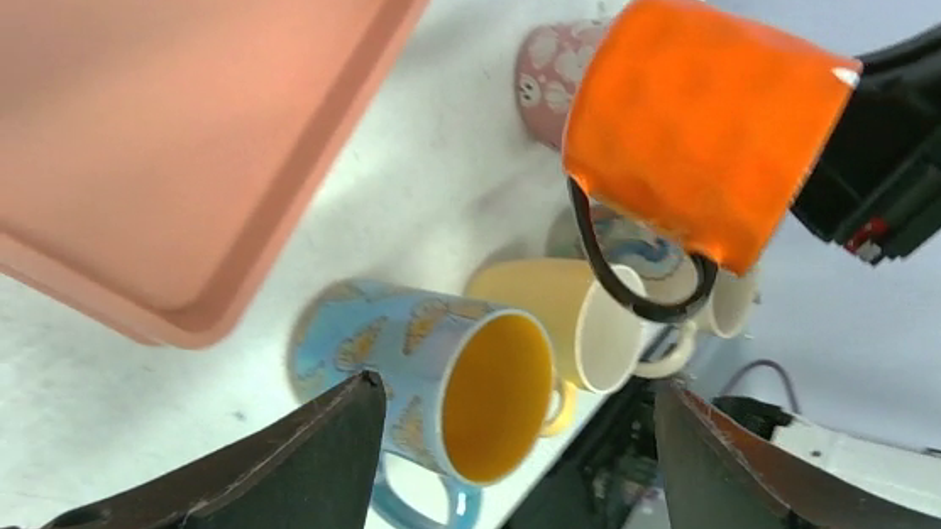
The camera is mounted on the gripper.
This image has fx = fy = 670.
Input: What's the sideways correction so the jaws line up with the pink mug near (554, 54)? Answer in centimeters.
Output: 1.0 right
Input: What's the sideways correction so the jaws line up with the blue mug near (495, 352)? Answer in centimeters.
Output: 1.9 left
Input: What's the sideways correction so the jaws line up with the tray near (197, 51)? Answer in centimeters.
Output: 14.0 left
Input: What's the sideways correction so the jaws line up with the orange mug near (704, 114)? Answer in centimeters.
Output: 5.8 right
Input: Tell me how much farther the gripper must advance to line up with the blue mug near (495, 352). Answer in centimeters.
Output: 12.3
